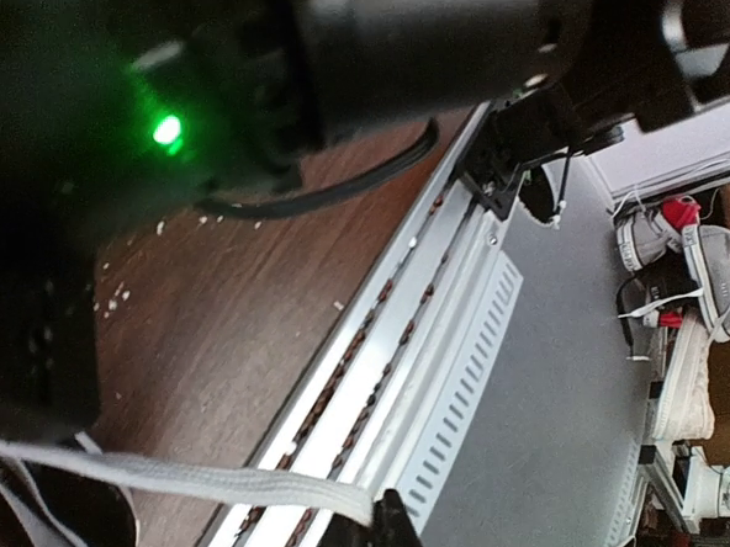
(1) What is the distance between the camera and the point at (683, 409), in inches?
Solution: Approximately 16.0 inches.
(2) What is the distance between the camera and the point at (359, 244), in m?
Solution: The camera is 0.273 metres from the point at (359, 244).
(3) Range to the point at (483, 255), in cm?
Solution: It's roughly 34.0 centimetres from the lens.
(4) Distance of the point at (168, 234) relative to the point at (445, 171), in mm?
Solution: ~232 millimetres
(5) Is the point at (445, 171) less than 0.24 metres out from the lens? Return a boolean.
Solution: false
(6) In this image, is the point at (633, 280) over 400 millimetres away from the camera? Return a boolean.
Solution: true
